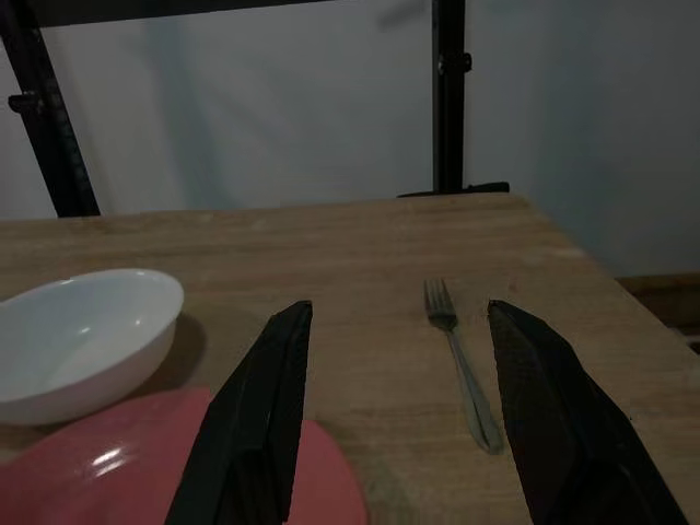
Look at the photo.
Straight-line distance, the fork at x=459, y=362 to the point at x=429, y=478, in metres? approx. 0.094 metres
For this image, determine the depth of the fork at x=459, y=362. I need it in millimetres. approx. 304 millimetres
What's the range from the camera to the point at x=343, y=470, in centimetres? approx. 21.4 centimetres
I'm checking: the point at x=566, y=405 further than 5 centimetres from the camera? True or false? true
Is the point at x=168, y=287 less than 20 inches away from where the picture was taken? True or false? true
